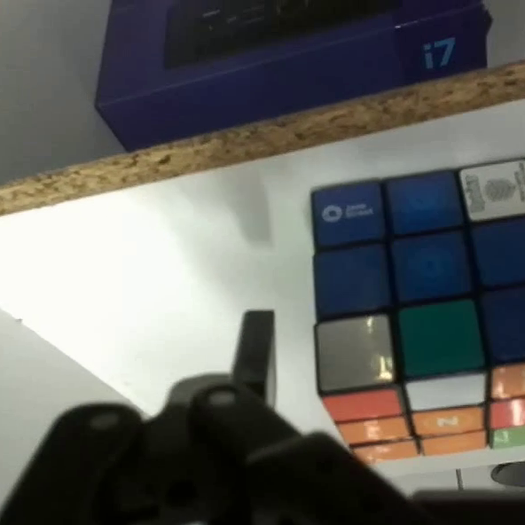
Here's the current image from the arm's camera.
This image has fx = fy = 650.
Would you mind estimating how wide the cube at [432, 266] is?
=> I'd say 0.018 m.
